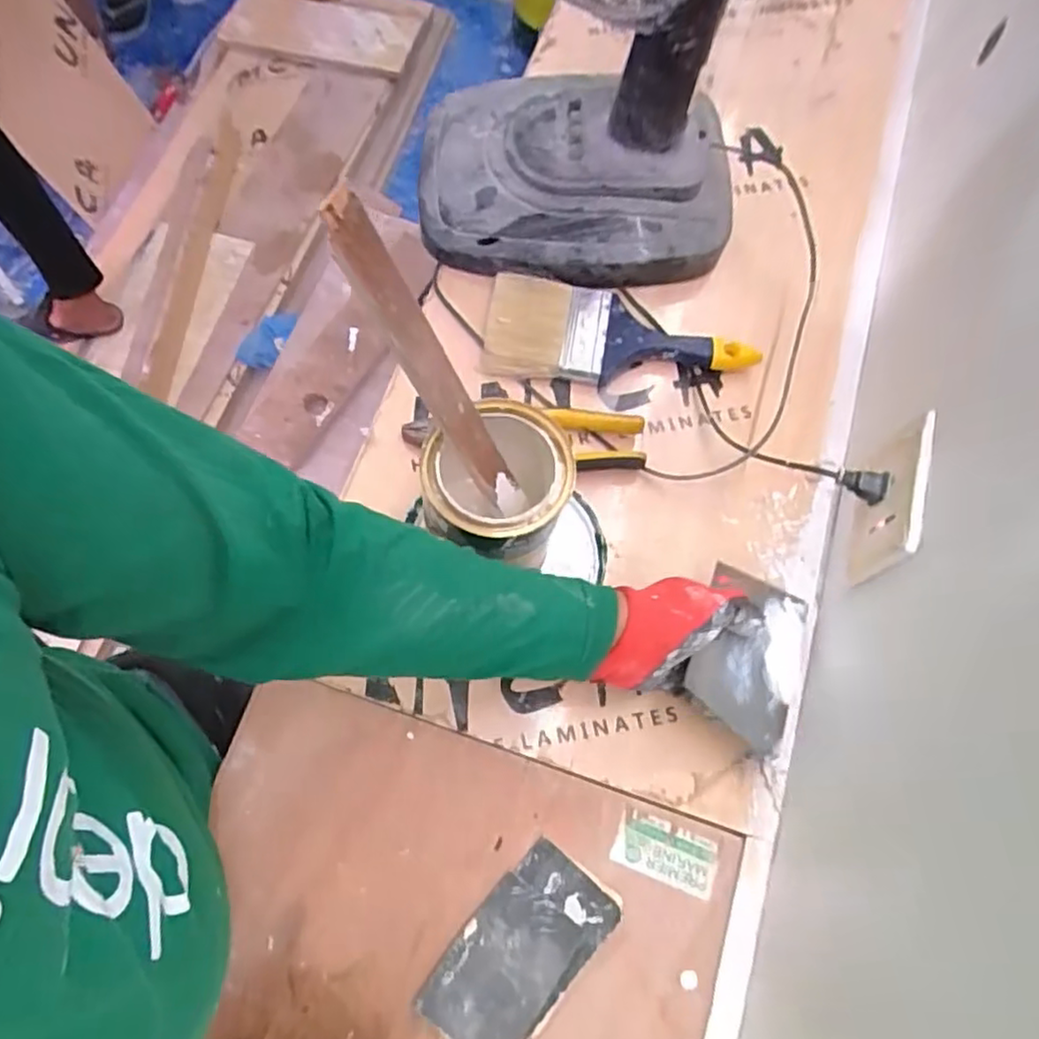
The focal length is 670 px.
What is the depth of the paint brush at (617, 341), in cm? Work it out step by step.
Edge pixels: (485, 321), (761, 361)
Actual span across the line of sight ~ 26.5 cm
Span in pixels = sqrt((761 - 485)**2 + (361 - 321)**2) = 279 px
Depth = focal length * actual span / span in pixels = 670 * 26.5 / 279 = 63.6 cm
